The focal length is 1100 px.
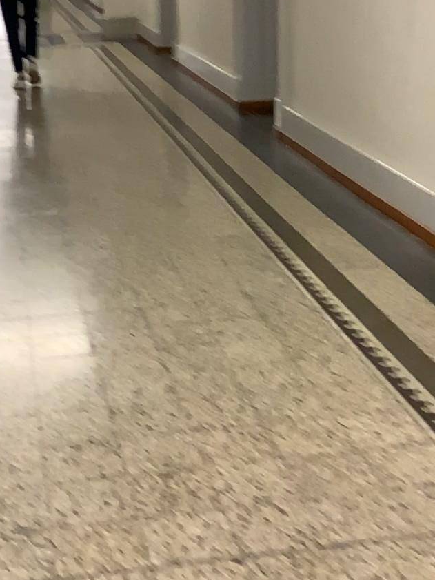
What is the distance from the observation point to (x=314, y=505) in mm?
2662

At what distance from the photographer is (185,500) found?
2.68 m

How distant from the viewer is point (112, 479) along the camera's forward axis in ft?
9.12

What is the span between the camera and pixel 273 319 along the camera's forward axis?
3802 mm

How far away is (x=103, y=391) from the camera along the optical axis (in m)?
3.27

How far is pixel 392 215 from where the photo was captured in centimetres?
489

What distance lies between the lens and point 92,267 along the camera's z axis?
434 centimetres

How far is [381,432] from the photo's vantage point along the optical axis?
300cm

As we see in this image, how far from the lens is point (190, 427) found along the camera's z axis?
3.05m
